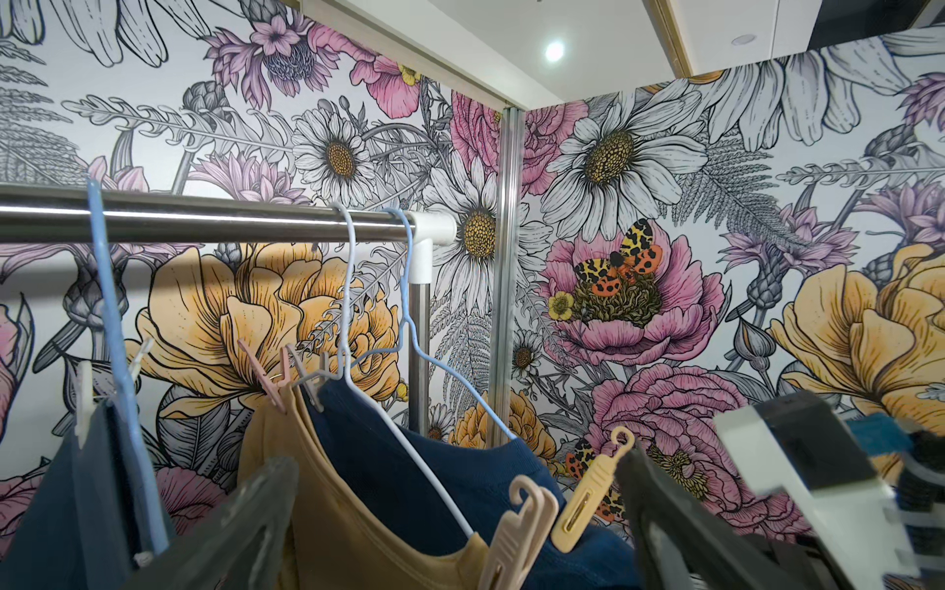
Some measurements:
1. the 3d offset from hand to the pale clothespin at (513, 545) in hand frame
2.3cm to the right / 7.5cm down / 2.0cm forward
